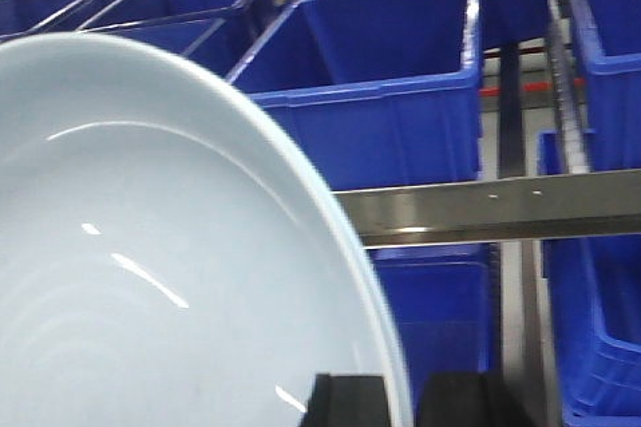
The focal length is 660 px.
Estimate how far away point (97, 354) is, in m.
0.168
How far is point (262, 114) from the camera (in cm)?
14.2
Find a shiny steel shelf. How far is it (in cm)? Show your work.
Pixel: (617, 197)
Endpoints: (583, 174), (587, 235)
Apparent span = sqrt((587 - 583)^2 + (235 - 174)^2) = 61 px
Real span: about 8.4 cm
Distance from the camera = focal length * real span / apparent span = 660 * 8.4 / 61 = 90.9 cm
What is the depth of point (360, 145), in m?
0.872
